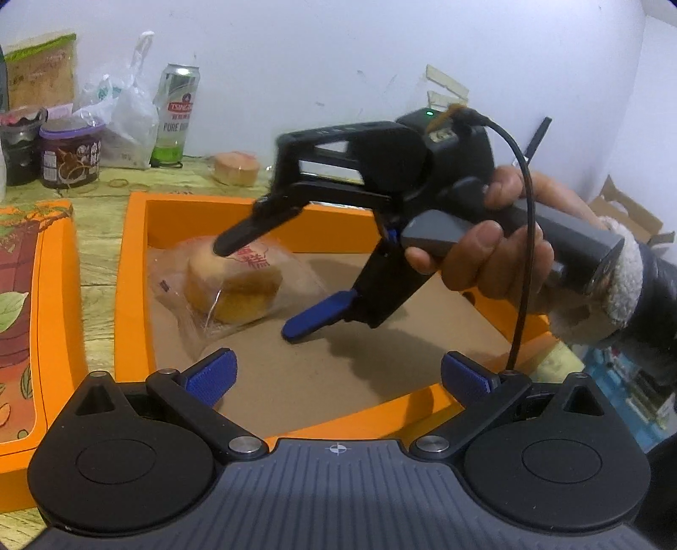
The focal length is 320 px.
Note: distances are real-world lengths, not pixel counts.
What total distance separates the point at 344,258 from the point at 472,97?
65.5cm

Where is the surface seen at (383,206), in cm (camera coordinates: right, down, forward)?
(2.6, -4.2, 18.4)

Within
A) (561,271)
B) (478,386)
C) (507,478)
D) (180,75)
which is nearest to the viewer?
(507,478)

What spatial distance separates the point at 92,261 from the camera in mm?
215

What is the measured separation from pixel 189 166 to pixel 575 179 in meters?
1.675

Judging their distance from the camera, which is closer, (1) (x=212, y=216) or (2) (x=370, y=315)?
(2) (x=370, y=315)

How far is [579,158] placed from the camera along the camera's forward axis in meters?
1.141

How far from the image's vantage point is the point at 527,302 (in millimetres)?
144

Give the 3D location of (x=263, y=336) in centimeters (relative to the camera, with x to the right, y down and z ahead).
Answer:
(-5.5, 4.3, 22.2)

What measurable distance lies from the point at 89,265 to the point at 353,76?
0.559 metres

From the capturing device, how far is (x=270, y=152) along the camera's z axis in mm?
567

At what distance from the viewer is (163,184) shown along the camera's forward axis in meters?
0.375

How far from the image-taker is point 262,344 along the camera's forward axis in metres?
0.217

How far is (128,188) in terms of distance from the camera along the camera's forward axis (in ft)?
1.097

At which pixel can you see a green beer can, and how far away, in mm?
[176,114], 387 mm

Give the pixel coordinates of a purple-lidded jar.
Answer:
(70,152)

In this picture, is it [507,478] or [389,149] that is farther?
[389,149]

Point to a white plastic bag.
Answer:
(127,106)

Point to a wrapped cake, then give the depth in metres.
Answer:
(231, 279), 0.204 metres

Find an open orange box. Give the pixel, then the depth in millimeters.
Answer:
(131, 262), 168 millimeters

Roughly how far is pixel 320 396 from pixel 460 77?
786mm

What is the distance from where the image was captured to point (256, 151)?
55.2cm
